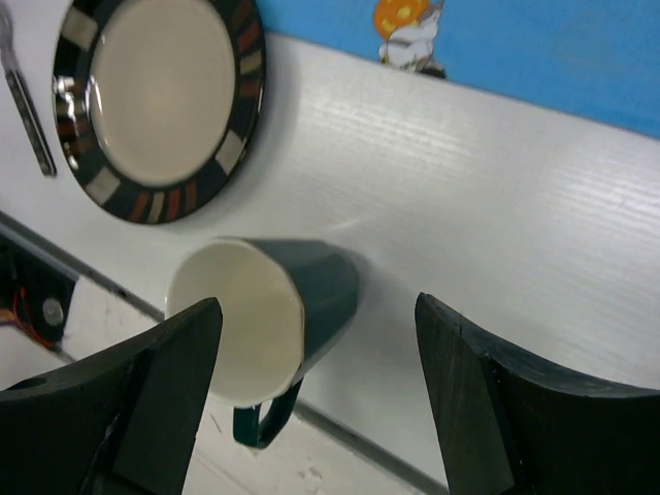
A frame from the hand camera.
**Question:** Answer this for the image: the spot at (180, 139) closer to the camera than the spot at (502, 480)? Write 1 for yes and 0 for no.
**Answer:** 0

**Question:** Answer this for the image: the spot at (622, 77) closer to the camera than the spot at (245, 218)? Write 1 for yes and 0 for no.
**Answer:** 1

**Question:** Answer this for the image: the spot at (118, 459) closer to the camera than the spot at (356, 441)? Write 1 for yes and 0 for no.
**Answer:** 1

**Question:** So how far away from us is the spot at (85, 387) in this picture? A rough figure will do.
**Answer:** Roughly 7 cm from the viewpoint.

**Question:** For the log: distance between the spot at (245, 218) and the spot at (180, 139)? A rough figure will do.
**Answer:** Looks like 8 cm.

